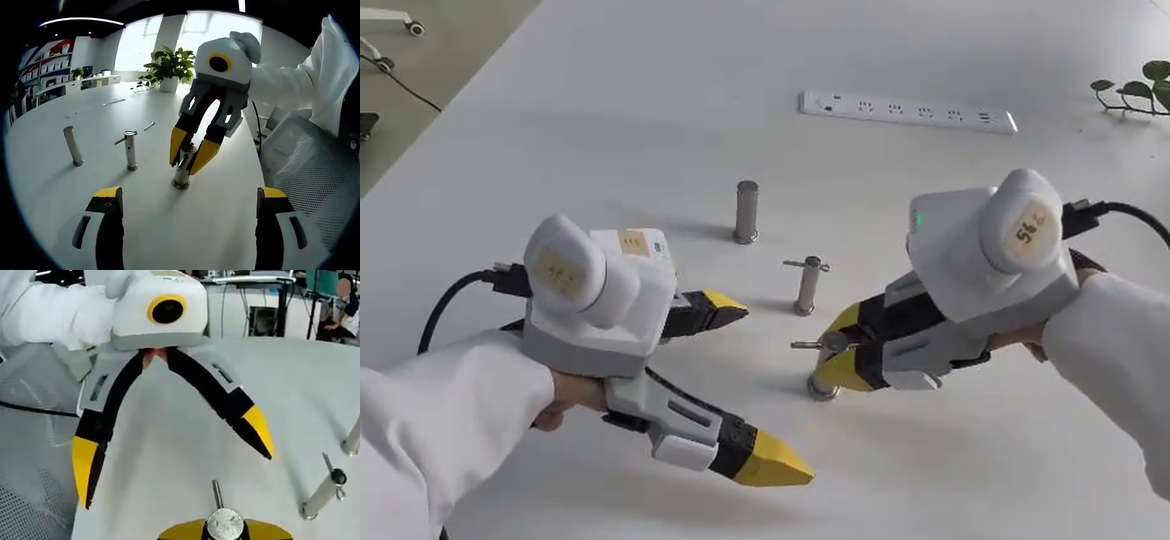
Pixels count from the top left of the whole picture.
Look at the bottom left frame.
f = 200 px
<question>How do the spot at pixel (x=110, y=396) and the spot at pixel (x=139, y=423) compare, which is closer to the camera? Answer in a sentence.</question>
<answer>The spot at pixel (x=110, y=396) and the spot at pixel (x=139, y=423) differ in depth, and the closer of them is the spot at pixel (x=110, y=396).</answer>
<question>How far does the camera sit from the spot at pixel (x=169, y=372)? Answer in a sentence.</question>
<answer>The camera is separated from the spot at pixel (x=169, y=372) by 362 mm.</answer>
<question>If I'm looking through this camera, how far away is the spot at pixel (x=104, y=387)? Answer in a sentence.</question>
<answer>The spot at pixel (x=104, y=387) appears at a camera distance of 141 mm.</answer>
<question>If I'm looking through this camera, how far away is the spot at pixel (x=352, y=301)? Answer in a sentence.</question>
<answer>The distance from the camera to the spot at pixel (x=352, y=301) is 1193 mm.</answer>
